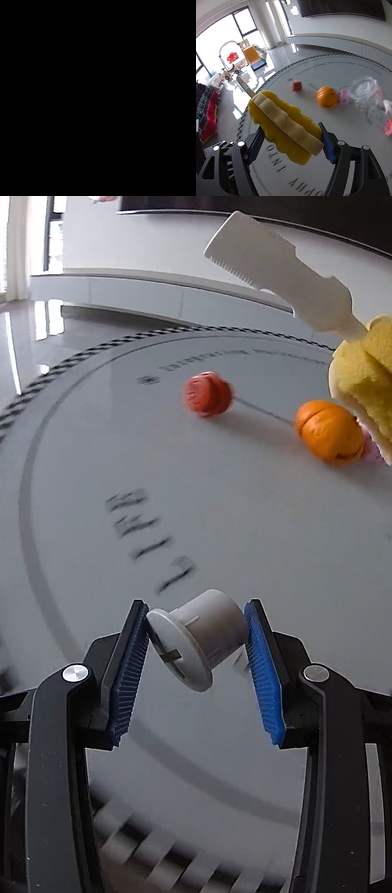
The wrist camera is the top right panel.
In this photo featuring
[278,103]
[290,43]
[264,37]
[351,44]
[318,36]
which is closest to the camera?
[278,103]

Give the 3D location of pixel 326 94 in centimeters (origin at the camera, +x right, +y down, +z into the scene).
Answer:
(8.4, -0.8, 23.0)

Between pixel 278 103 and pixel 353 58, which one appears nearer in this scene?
pixel 278 103

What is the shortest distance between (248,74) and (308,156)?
200.0 cm

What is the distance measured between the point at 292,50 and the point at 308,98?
82.50 inches

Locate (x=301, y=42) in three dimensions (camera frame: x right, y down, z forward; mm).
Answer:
(159, -1191, 1729)

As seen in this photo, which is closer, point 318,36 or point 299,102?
point 299,102

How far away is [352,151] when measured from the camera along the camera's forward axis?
0.198ft

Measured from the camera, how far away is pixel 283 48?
2.470m

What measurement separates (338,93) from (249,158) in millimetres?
265

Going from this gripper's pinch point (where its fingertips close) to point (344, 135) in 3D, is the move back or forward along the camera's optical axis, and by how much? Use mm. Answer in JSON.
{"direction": "forward", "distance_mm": 50}

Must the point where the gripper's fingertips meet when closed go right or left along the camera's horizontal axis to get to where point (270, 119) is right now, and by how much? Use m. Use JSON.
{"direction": "left", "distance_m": 0.023}

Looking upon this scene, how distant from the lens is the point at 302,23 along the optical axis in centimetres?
158.0

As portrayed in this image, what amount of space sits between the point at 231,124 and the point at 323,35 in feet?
6.031

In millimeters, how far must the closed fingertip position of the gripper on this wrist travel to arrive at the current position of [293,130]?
46

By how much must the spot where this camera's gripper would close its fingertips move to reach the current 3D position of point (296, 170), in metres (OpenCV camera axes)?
(0.008, 0.110, 0.023)

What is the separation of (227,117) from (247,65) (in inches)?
73.92

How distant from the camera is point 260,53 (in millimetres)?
2529

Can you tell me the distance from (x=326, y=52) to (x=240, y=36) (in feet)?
8.976

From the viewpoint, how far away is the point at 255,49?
2.301 metres

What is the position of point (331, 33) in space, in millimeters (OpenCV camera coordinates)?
(658, -1139, 1251)

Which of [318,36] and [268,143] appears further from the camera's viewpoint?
[318,36]

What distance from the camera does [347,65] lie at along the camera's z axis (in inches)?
14.42

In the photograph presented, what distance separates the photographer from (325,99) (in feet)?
0.750

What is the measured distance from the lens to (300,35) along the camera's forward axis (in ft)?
5.464

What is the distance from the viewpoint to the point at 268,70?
154.3 cm

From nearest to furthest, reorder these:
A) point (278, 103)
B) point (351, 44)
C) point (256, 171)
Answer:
point (278, 103)
point (256, 171)
point (351, 44)
